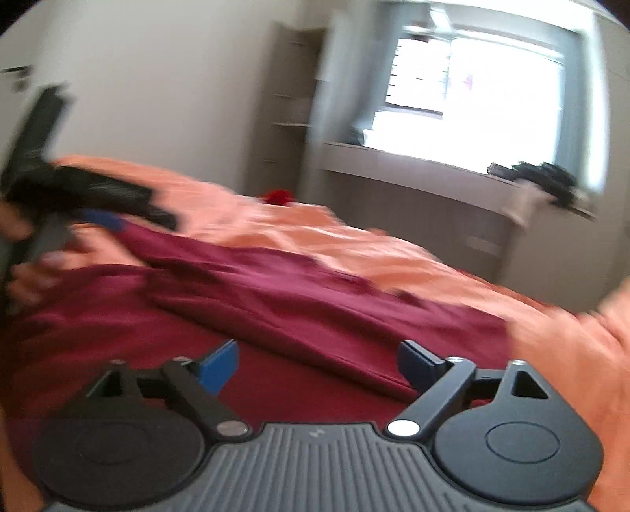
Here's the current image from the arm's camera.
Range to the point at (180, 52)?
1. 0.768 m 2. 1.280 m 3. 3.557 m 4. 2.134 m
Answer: 2
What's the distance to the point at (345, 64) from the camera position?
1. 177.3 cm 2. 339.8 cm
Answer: 1
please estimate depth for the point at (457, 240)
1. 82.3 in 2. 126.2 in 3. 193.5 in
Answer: 1
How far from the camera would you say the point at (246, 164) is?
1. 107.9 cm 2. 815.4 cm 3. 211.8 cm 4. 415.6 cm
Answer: 3
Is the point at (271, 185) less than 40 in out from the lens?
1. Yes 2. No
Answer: 2
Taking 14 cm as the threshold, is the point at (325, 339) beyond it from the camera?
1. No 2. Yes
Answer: 2
